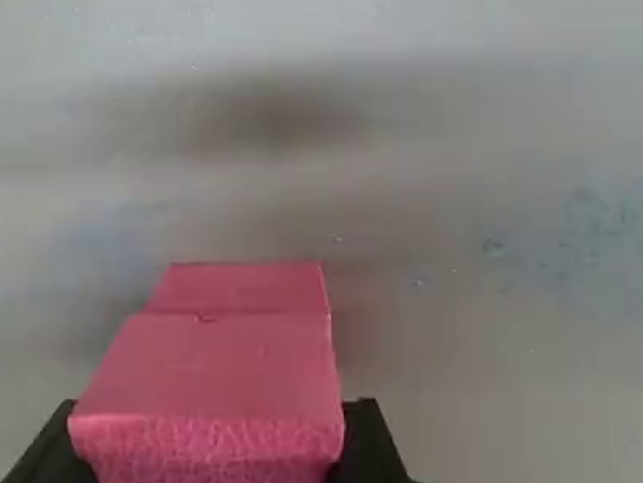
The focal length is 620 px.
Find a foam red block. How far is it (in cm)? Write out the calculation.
Pixel: (208, 420)
Opposite edges: (72, 433), (342, 433)
Size in pixels = 342 − 72 = 270 px
True size ≈ 5.1 cm
Depth = focal length × true size / size in pixels = 620 × 5.1 / 270 = 11.7 cm
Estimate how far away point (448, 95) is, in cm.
23.2
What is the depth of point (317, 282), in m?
0.23
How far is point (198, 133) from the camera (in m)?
0.24
